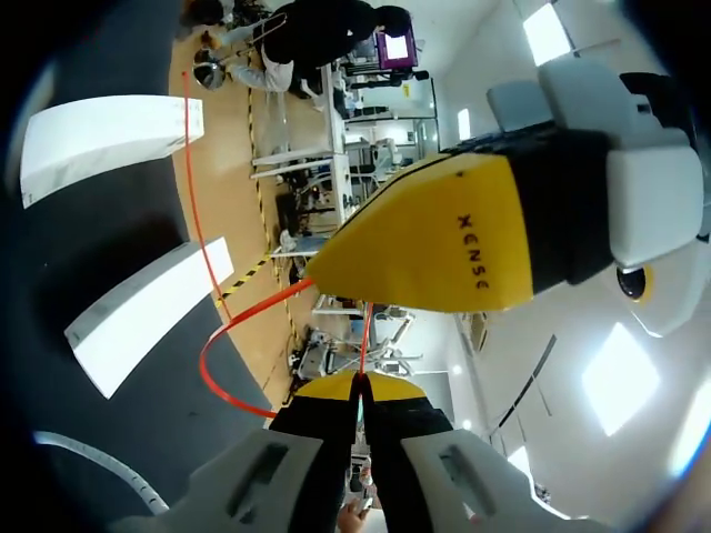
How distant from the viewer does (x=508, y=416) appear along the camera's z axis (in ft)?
6.956

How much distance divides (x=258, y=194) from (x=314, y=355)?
5.780 feet

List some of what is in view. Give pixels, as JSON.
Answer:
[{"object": "red strap", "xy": [363, 345]}]

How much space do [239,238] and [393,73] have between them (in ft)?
8.384

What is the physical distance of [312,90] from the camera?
88.48 inches

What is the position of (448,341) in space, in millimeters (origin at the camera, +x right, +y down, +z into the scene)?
(2138, 1715, 5317)

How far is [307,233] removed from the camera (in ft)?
9.328

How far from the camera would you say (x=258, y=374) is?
1.691 metres

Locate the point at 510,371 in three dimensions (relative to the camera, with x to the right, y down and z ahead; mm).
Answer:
(1871, 1251, 2313)

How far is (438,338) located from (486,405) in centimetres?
243.2

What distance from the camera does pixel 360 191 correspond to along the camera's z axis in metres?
2.937

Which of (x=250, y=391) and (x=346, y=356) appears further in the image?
(x=346, y=356)

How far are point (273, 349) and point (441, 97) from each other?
587.9 cm

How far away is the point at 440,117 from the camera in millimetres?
4398

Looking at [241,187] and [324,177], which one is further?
[324,177]

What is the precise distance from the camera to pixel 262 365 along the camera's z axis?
1.771 meters

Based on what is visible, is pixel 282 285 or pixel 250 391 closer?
pixel 250 391

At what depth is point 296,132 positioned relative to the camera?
2487 millimetres
